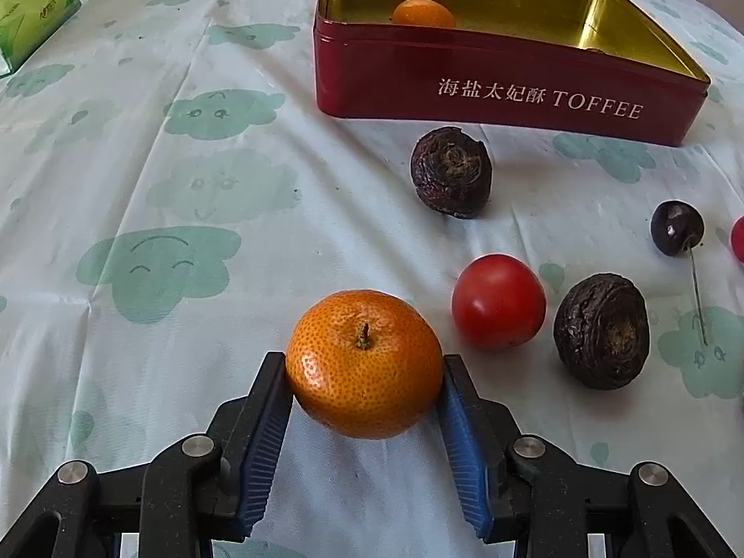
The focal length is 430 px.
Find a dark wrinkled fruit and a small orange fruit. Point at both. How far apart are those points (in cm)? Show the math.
Dark wrinkled fruit: pixel (602, 333), depth ≈ 11.8 cm
Small orange fruit: pixel (365, 370), depth ≈ 9.9 cm
Offset across the image ≈ 7.4 cm
Depth offset = 11.8 - 9.9 = 1.9 cm
Total distance = √(offset across the image² + depth offset²) = √(7.4² + 1.9²) = 7.6 cm
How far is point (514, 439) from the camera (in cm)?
8.0
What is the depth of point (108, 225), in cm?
16.5
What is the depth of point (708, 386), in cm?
12.8
